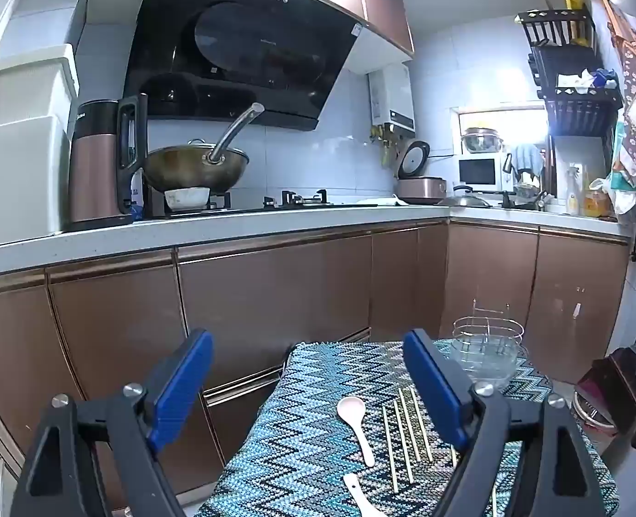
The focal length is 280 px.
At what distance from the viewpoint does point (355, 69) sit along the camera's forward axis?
1.427 meters

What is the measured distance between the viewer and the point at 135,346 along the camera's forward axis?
1.418ft

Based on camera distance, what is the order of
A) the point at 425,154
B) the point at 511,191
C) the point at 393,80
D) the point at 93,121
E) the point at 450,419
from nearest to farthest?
the point at 450,419 → the point at 93,121 → the point at 511,191 → the point at 393,80 → the point at 425,154

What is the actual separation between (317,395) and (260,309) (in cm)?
22.8

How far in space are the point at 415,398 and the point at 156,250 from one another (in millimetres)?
549

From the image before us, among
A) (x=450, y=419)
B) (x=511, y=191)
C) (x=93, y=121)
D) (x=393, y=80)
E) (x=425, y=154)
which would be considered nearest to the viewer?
(x=450, y=419)

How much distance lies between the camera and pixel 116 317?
402mm

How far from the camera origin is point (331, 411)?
0.455m

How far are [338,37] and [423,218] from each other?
33.03 inches

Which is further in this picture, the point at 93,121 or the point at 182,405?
the point at 93,121

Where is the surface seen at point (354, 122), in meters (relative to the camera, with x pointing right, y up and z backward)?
(0.217, 0.801, -1.515)

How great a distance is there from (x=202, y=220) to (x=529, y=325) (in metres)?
1.287

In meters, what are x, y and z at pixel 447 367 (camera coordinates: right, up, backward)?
(0.050, -0.042, -0.094)

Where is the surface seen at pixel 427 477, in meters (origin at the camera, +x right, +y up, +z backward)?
(0.156, -0.306, -0.284)

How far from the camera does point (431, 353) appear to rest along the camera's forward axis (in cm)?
10.4

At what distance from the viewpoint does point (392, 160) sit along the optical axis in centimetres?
173.8

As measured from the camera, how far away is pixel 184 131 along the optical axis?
93.2 centimetres

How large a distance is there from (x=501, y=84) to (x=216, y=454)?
2271 mm

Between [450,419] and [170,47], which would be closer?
[450,419]

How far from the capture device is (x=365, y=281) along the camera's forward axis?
0.849 meters

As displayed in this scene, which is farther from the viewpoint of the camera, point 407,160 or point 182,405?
point 407,160

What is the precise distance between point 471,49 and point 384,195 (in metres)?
1.266

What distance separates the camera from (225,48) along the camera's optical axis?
2.176 feet
